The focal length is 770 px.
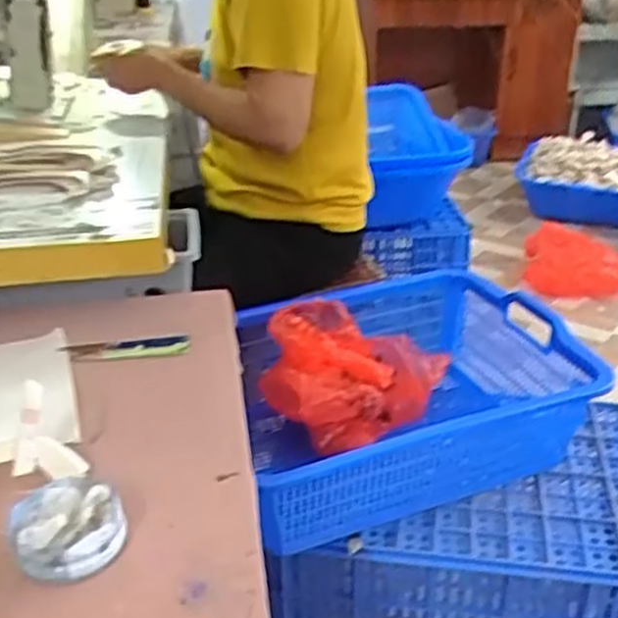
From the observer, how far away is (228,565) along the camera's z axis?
0.492 meters

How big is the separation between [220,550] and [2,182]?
22.64 inches

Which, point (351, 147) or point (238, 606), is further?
point (351, 147)

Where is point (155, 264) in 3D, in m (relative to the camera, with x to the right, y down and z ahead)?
(-0.151, -0.043, 0.775)

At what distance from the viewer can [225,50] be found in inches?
41.86

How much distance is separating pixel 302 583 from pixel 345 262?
1.757 ft

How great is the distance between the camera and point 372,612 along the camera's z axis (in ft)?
3.272

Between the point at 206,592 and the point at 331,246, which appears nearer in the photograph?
the point at 206,592

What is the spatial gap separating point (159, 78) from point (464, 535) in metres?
0.778

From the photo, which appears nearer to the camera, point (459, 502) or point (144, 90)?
point (459, 502)

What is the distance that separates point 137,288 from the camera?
2.723ft

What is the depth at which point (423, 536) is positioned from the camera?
96.1 cm

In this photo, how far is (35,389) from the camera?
1.899 ft

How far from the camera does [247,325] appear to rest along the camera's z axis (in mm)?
1146

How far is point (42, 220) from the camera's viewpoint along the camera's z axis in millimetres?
815

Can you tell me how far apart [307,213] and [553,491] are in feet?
1.777

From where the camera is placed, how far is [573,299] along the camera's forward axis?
2243mm

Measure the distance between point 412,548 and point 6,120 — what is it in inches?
31.87

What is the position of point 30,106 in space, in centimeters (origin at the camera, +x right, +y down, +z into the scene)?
(-39.7, -28.8, 115.0)

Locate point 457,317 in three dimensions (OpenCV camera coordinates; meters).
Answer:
(0.242, 0.014, 1.245)

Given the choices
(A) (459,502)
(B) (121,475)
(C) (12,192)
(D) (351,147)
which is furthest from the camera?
(D) (351,147)

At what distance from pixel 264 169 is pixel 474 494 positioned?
1.805 ft

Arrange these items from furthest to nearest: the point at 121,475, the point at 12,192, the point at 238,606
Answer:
the point at 12,192 > the point at 121,475 > the point at 238,606
